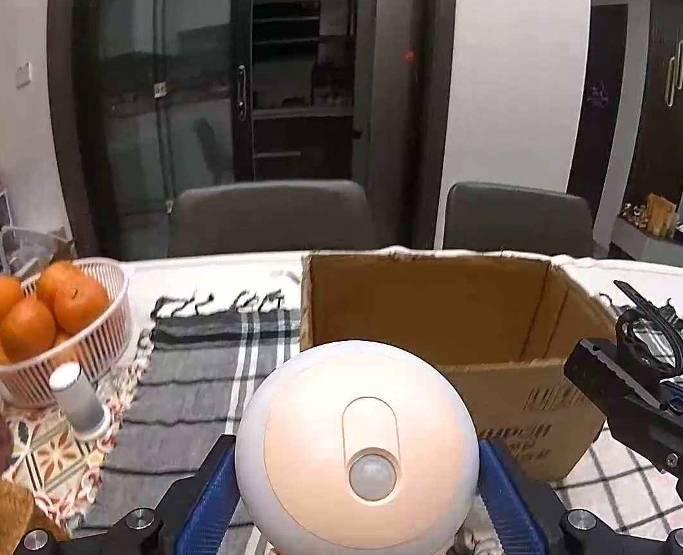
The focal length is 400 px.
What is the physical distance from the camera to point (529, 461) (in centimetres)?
25.6

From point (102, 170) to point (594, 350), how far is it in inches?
71.55

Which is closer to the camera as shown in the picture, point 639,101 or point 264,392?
point 264,392

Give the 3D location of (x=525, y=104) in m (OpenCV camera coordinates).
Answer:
(0.701, -0.710, 1.333)

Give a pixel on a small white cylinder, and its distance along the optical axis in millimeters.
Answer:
[78,402], 304 millimeters

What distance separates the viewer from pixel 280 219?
701 mm

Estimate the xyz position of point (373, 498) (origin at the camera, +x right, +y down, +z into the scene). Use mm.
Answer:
(7, 53, 83)

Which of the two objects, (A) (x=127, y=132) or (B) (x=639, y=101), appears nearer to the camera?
(A) (x=127, y=132)

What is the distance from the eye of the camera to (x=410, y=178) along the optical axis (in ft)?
5.47

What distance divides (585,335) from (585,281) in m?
0.43

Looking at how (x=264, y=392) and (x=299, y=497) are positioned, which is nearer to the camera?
(x=299, y=497)

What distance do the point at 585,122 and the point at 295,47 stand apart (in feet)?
8.35

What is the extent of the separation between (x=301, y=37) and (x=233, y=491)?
11.917ft

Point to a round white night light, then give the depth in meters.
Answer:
(357, 469), 0.086 meters

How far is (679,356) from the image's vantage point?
111 millimetres

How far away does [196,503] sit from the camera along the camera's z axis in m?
0.08

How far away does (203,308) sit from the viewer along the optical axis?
0.53 meters

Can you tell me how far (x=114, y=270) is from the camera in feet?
1.65

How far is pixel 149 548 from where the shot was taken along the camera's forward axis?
6.1cm
